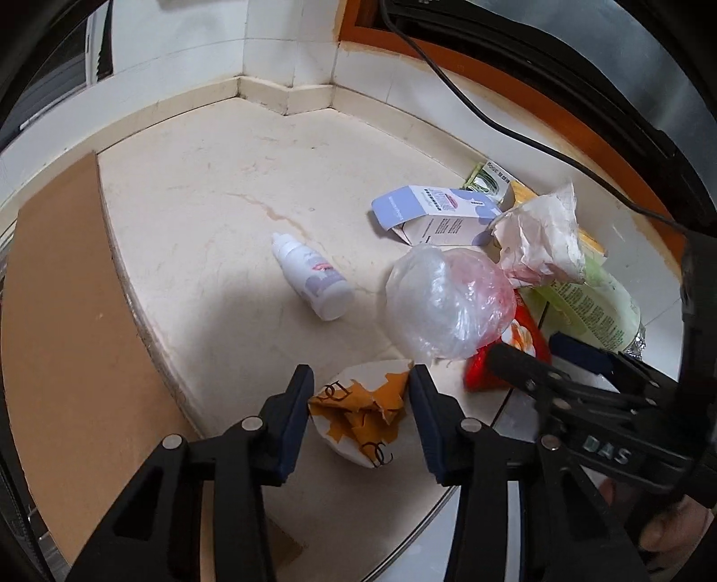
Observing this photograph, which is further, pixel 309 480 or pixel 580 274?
pixel 580 274

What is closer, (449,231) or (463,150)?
(449,231)

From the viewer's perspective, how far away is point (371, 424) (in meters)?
0.100

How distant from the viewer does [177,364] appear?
12.7cm

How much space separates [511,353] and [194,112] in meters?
0.501

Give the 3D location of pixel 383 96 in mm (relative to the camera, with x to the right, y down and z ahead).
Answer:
(35, -273, 289)

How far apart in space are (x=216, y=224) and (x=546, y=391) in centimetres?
23.3

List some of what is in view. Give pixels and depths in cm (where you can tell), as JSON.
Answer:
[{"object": "cream worktop", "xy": [202, 224], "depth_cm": 18.1}, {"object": "brown board", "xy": [58, 314]}, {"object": "small white bottle", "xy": [314, 278], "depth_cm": 14.1}, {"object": "crumpled paper wrapper", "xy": [359, 417], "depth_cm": 9.9}]

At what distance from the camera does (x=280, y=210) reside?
0.663ft

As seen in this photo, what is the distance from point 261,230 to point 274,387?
0.114 m

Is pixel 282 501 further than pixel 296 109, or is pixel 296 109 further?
pixel 296 109

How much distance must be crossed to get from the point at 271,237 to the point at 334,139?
0.182 meters

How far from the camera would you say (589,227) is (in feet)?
0.678

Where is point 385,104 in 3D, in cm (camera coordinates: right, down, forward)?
(3.8, -26.3, 29.4)

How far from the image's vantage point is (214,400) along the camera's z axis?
122 mm

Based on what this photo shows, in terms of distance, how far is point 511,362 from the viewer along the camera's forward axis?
0.416 feet

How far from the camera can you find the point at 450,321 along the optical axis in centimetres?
12.7

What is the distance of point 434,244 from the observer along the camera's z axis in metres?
0.206
